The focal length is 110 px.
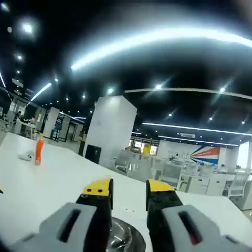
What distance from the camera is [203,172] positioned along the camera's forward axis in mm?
1747

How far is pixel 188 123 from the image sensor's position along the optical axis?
173.23 inches

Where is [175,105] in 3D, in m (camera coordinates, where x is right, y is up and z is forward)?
(1.731, 0.713, 3.559)

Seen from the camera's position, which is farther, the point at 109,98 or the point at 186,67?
the point at 109,98

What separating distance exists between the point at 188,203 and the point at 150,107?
3.872m

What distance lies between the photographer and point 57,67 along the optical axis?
2808 mm

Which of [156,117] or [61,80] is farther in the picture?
[156,117]

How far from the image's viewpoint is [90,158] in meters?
2.787

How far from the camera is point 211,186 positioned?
1.475 metres

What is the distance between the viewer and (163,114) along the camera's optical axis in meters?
4.437

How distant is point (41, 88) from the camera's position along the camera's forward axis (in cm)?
424.9

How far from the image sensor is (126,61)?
2344 mm

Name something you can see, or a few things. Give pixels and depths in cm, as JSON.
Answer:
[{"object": "orange bottle", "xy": [39, 149], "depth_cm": 58.9}]

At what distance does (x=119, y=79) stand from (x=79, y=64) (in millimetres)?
1253

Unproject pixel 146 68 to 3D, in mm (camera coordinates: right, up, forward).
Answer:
(498, 1413, 2422)

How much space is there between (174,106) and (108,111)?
2.303 m

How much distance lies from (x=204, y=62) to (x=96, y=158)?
3527 mm

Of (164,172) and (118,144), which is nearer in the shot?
(164,172)
